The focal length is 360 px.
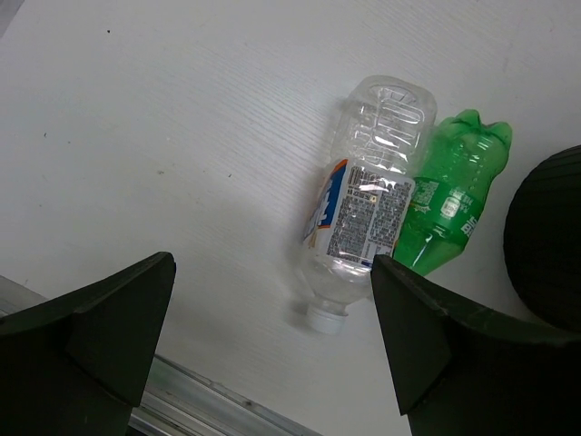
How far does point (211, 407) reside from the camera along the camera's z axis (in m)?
0.31

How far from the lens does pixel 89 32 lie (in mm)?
283

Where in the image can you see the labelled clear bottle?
[363,204]

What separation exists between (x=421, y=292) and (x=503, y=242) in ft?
0.97

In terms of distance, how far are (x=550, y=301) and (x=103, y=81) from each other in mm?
414

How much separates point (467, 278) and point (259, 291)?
0.641 ft

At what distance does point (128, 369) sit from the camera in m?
0.11

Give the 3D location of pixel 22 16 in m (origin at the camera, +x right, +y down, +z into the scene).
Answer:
(-0.205, -0.160, 0.277)

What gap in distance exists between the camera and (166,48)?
0.29 meters

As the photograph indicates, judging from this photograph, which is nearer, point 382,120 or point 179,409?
point 382,120

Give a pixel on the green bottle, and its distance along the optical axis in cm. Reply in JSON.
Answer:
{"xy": [449, 204], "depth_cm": 26.4}

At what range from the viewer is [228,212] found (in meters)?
0.30

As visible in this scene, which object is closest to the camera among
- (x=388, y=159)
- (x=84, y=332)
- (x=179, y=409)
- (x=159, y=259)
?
(x=84, y=332)

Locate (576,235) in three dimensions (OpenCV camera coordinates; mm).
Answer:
(217, 11, 260)

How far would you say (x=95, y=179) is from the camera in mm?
287

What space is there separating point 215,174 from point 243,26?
0.417 ft

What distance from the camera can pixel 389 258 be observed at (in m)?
0.14

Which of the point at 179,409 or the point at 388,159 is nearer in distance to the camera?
the point at 388,159

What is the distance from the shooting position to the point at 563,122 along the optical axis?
13.38 inches
